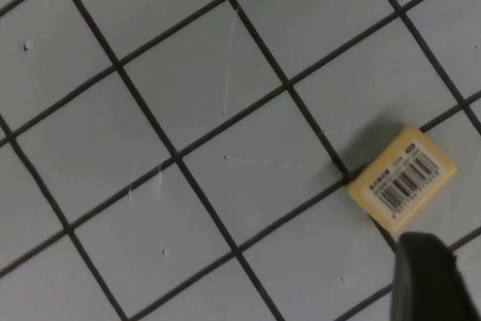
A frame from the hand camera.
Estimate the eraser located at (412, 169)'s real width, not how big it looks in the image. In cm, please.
2.8 centimetres
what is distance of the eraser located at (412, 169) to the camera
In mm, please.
273 millimetres
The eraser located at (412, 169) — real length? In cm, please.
4.1 centimetres
